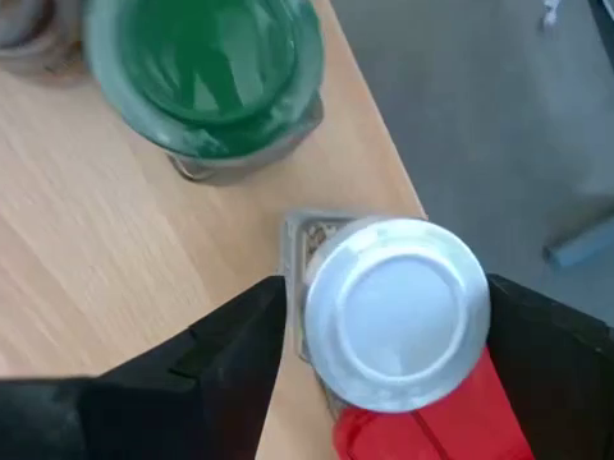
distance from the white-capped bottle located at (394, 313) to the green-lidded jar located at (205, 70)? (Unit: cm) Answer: 6.5 centimetres
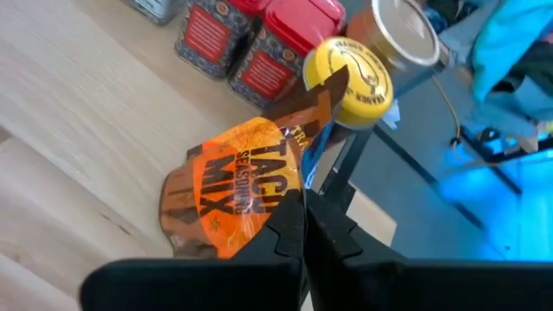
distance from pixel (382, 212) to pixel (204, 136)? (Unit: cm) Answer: 36.3 centimetres
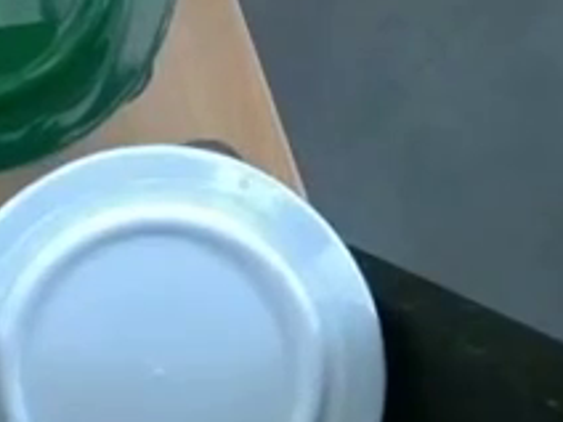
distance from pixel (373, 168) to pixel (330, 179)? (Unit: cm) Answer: 6.1 centimetres
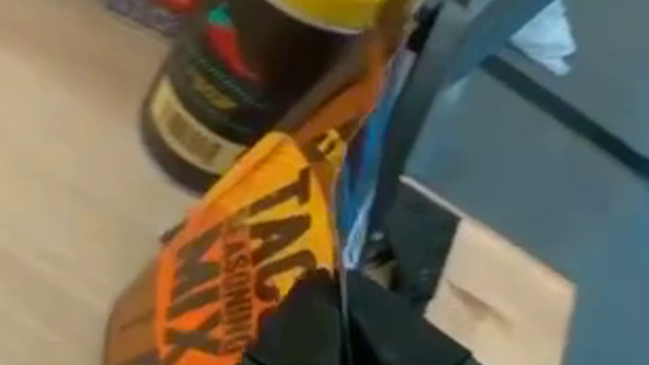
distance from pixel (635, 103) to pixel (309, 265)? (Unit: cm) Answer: 208.6 centimetres
